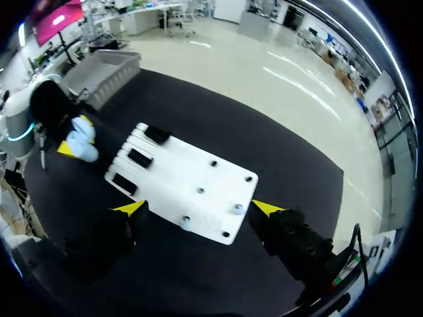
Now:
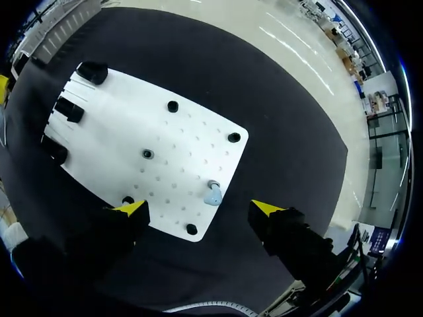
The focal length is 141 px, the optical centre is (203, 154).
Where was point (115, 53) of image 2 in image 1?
[167, 120]
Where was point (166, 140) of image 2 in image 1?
[211, 182]
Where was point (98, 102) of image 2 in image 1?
[162, 156]
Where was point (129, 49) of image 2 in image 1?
[177, 119]
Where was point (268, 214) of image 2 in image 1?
on the gripper
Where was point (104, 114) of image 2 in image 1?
[168, 165]
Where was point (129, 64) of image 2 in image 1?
[180, 131]
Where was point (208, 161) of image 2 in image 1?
[235, 193]
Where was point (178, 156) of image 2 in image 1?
[218, 191]
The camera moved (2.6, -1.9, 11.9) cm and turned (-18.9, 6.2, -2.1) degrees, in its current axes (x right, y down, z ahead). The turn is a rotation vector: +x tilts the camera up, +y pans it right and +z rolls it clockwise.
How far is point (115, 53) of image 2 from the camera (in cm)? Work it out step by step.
In image 1: (167, 120)
Lens distortion: too large to triangulate
Depth by eye ≈ 14.5 cm
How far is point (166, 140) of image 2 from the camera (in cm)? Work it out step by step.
In image 1: (211, 182)
Lens distortion: small
Without the rotation = (211, 182) rotated by (18.9, -6.2, 2.1) degrees = (195, 135)
Disparity in x = 195 - 166 = 29 px
Pixels from centre = 195 - 203 = -8 px
Depth = (focal length × move right - pixels from centre × move ahead) / disparity = (141 × 2.6 - (-8) × 11.9) / 29 = (366.6 - (-95.2)) / 29 = 461.8 / 29 = 15.9 cm
